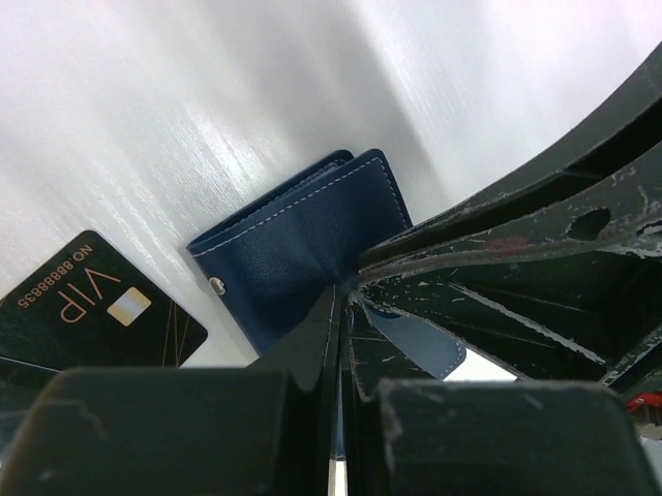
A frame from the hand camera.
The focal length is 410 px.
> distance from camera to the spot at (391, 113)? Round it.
17cm.
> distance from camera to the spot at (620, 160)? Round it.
10cm.
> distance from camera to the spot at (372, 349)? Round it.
9cm.
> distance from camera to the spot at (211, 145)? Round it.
14cm.
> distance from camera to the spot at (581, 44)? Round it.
23cm.
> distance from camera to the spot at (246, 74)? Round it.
14cm.
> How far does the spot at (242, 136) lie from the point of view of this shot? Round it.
That's 14cm.
